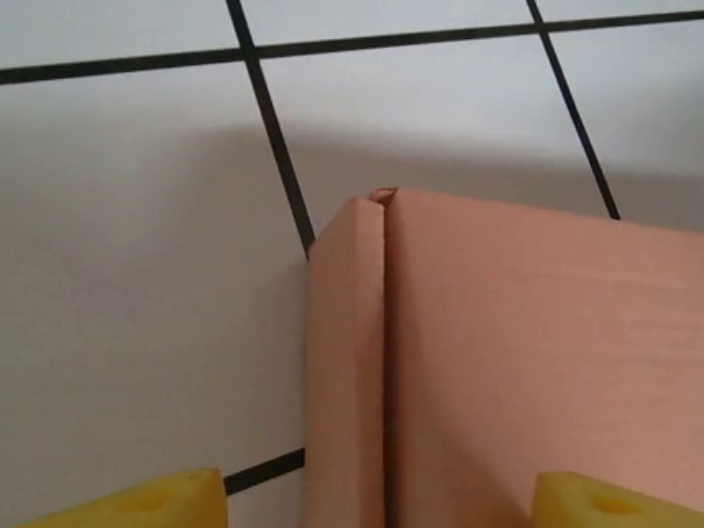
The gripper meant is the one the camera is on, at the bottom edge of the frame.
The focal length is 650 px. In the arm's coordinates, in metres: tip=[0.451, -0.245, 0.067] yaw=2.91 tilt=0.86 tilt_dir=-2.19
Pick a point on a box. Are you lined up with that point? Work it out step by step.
Box: at (494, 345)
Where the gripper would land if lowered straight down: (335, 499)
Offset right in the picture ≈ 0.024 m
Offset up in the picture ≈ 0.025 m
Picture right, in the arm's axes = (cos(yaw), sin(yaw)) = (cos(2.91), sin(2.91)) = (-0.973, 0.230)
Picture up, in the arm's axes = (-sin(yaw), cos(yaw)) = (-0.230, -0.973)
Move = offset right × picture right + offset up × picture up = 0.024 × (-0.973, 0.230) + 0.025 × (-0.230, -0.973) = (-0.029, -0.019) m
Target = tip + move = (0.451, -0.245) + (-0.029, -0.019) = (0.422, -0.264) m
Length of the move = √((-0.029)² + (-0.019)²) = 0.035 m
Lined up (within 0.02 m)? 0.035 ≥ 0.02, so no
